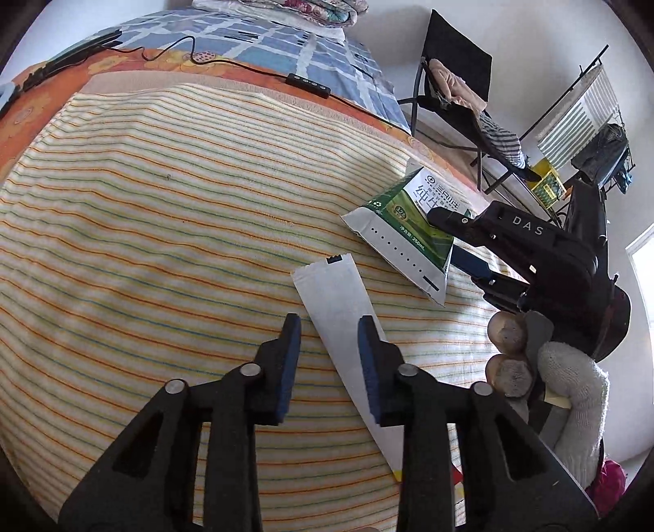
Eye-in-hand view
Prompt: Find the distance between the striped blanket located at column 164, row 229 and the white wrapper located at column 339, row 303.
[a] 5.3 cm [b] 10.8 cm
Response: [b] 10.8 cm

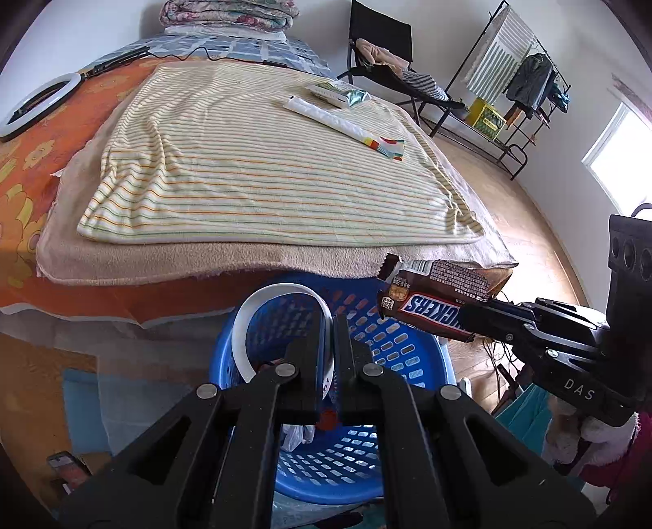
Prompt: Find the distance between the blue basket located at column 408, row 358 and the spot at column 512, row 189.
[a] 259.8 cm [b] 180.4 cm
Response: [a] 259.8 cm

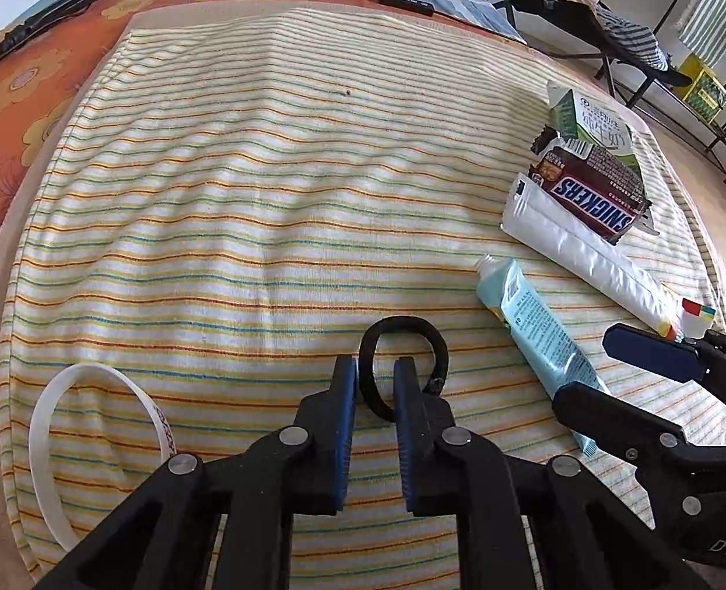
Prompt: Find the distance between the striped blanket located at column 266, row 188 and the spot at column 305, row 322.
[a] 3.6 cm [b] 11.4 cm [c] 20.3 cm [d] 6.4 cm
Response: [d] 6.4 cm

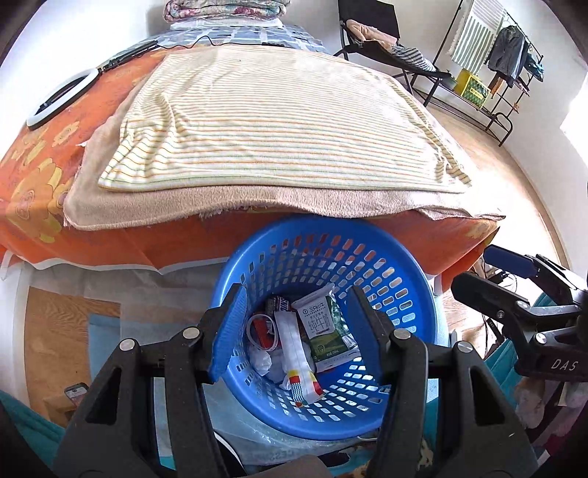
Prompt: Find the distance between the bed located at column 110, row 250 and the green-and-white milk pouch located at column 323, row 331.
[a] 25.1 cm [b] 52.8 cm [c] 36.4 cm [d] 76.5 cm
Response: [c] 36.4 cm

